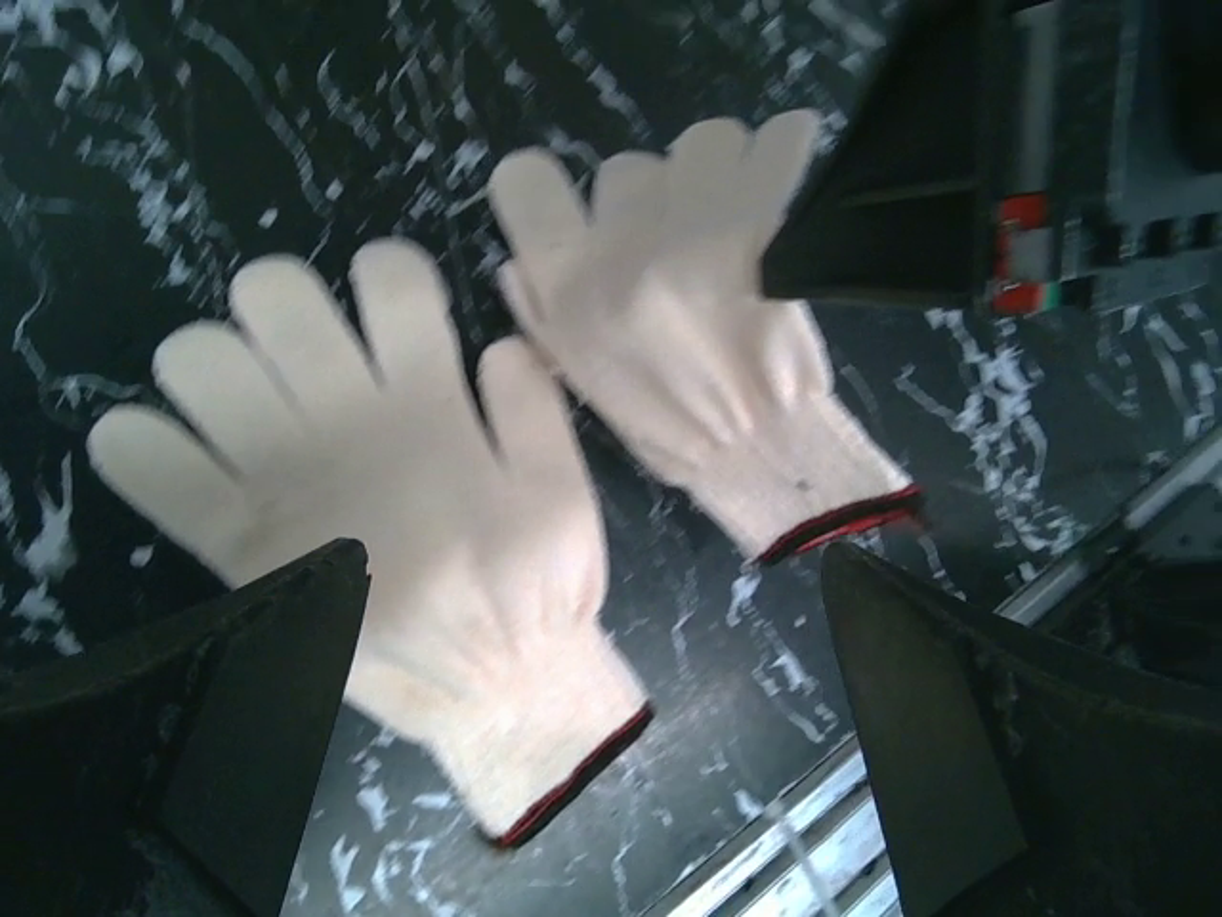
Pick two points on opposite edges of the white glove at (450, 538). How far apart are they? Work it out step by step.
Real size ≈ 20.8 cm
Edge pixels: (217, 323), (647, 719)
Apparent size = √((647 - 217)² + (719 - 323)²) = 585 px
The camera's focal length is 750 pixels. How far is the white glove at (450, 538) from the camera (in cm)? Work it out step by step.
Distance from the camera = focal length × real size / apparent size = 750 × 20.8 / 585 = 26.7 cm
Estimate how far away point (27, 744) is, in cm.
6.3
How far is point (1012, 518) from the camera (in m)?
0.372
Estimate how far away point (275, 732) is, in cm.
11.0
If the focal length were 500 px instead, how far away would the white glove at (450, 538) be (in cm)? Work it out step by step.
Distance from the camera = focal length × real size / apparent size = 500 × 20.8 / 585 = 17.8 cm
